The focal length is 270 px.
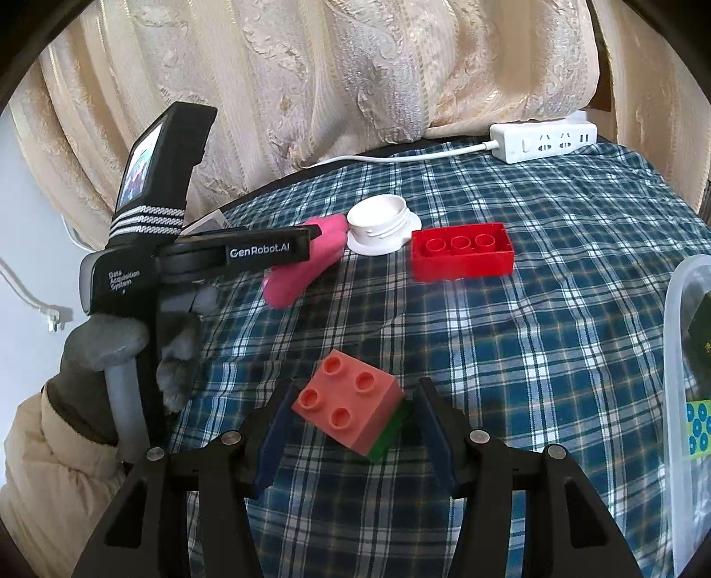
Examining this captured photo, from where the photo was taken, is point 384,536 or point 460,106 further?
point 460,106

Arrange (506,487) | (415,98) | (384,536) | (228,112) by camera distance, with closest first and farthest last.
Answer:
(506,487)
(384,536)
(415,98)
(228,112)

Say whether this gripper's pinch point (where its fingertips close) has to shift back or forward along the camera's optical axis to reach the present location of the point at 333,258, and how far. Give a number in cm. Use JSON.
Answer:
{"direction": "forward", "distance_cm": 6.3}

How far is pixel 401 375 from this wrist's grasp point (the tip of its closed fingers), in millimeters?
24

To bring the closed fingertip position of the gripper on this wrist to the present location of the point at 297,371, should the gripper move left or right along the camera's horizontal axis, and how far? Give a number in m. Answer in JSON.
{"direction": "left", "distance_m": 0.037}

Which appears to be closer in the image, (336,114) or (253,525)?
(253,525)

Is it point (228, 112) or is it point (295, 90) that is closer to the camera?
point (295, 90)

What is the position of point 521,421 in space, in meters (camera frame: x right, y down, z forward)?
(0.074, 0.049, 0.101)

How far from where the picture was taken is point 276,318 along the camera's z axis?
0.647ft

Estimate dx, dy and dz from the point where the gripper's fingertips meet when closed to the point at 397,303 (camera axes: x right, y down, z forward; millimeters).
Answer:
(24, -43, 40)

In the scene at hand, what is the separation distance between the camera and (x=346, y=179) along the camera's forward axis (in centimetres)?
32.6

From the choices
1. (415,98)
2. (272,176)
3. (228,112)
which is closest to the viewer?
(415,98)

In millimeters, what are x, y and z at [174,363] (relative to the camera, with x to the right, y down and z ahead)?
(-113, 31, 141)

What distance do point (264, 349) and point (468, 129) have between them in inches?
13.57

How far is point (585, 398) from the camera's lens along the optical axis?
3.67 inches

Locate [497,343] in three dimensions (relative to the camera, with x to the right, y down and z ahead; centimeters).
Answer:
(7.3, 1.6, 12.9)

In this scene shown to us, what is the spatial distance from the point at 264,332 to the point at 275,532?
0.444ft

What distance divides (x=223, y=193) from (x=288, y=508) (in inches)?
20.41

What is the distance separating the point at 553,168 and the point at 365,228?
0.239m

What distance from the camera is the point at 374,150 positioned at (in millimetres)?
357

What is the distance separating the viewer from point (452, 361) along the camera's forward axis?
0.434 feet

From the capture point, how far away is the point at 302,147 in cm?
36.3

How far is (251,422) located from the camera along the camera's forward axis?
0.084 m

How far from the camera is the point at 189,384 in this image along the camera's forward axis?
15.4cm

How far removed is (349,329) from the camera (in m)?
0.169

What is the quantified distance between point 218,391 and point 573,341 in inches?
8.79

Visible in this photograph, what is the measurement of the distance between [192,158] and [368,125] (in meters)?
0.296
